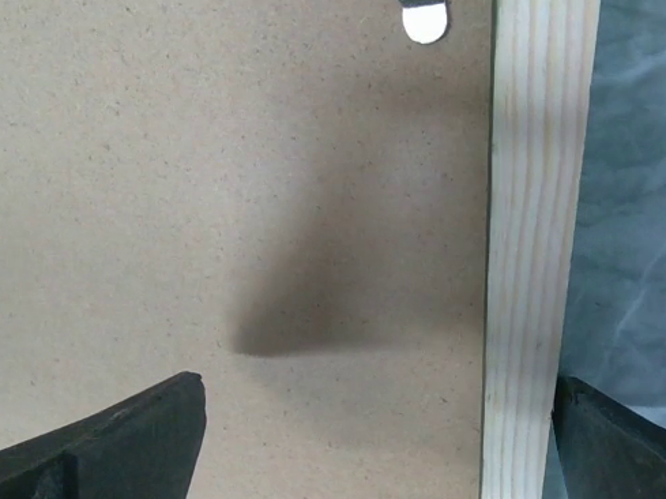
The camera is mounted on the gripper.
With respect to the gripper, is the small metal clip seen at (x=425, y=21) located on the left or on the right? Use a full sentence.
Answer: From the hand's current position, the small metal clip seen at (x=425, y=21) is to the right.
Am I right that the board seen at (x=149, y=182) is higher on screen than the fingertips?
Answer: Yes.
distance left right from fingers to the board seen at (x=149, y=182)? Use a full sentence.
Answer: To be in line with the board seen at (x=149, y=182), the fingertips should slide 57mm left.
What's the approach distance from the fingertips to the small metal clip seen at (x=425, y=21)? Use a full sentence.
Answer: The approach depth from the fingertips to the small metal clip seen at (x=425, y=21) is about 32mm.
